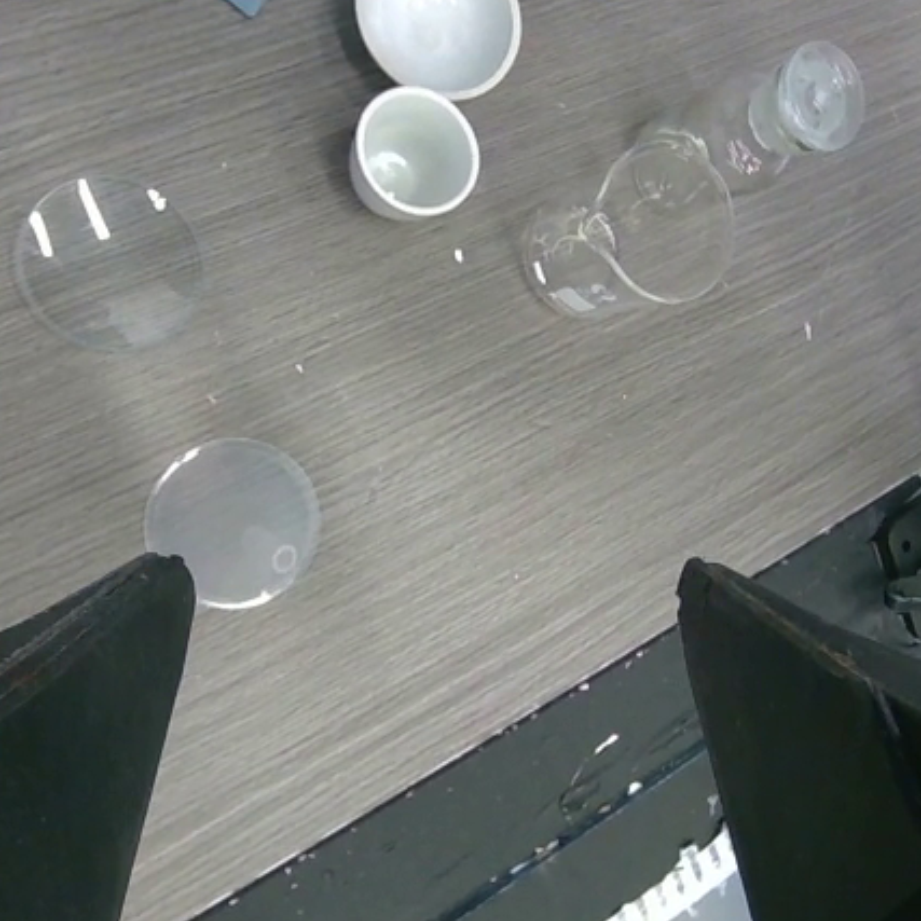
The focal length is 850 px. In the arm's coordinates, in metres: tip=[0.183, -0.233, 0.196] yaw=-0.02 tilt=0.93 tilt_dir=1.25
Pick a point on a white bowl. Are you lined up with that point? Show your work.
White bowl: pixel (438, 14)
Spot straight below the gripper: (258, 520)
Error right in the image ~ 0.064 m
Error up in the image ~ 0.192 m
Image right, in the arm's axes = (cos(yaw), sin(yaw)) = (cos(-0.02), sin(-0.02)) = (1.000, -0.020)
Image up, in the arm's axes = (-sin(yaw), cos(yaw)) = (0.020, 1.000)
Move = error right * image right + error up * image up = 0.064 * (1.000, -0.020) + 0.192 * (0.020, 1.000) = (0.068, 0.191) m
Target = tip + move = (0.183, -0.233) + (0.068, 0.191) = (0.251, -0.042) m
Length of the move = sqrt(0.068**2 + 0.191**2) = 0.203 m
Lined up (within 0.02 m)? 0.203 >= 0.02, so no
